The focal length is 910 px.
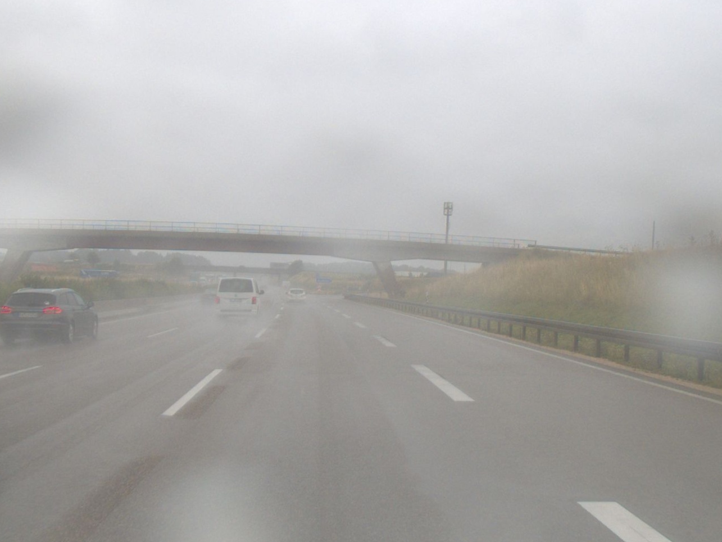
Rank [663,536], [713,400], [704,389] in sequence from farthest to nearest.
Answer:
[704,389] → [713,400] → [663,536]

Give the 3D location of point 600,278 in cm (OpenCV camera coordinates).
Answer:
(1083, 33, 4131)

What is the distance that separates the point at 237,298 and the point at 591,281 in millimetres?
15916

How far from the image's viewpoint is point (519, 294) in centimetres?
5038

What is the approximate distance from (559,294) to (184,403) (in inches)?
1318

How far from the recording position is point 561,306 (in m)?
41.5

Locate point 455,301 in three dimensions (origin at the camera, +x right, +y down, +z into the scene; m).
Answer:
(7.07, 2.18, 68.19)

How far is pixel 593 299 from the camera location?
37721 mm

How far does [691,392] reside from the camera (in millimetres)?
14332

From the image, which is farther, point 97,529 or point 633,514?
point 633,514

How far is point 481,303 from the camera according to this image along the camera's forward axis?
57.9m

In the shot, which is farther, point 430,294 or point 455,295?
point 455,295

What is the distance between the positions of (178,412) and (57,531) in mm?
5726

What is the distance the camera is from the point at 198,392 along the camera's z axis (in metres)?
13.4

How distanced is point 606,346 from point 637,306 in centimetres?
983

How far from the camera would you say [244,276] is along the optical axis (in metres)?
38.7

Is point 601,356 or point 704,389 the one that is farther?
point 601,356

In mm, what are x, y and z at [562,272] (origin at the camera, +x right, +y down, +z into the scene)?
(10823, 106, 48901)

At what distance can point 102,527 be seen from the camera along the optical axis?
19.1ft

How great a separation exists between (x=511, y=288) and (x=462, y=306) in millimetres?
7768

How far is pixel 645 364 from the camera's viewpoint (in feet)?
63.7

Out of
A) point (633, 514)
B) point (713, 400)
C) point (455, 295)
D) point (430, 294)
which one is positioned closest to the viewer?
point (633, 514)

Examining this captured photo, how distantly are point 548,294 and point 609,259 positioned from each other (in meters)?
3.37
